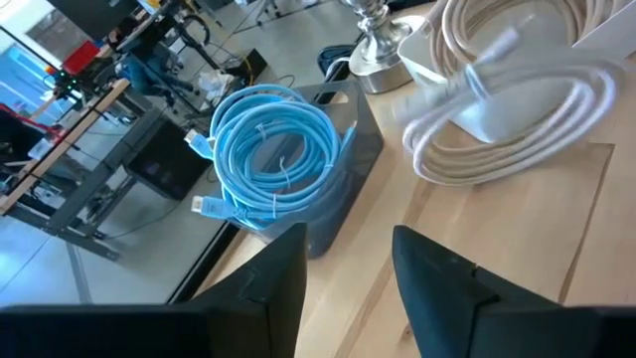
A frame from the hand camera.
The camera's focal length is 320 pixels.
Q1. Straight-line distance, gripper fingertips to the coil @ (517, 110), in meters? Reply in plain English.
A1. It's 0.24m.

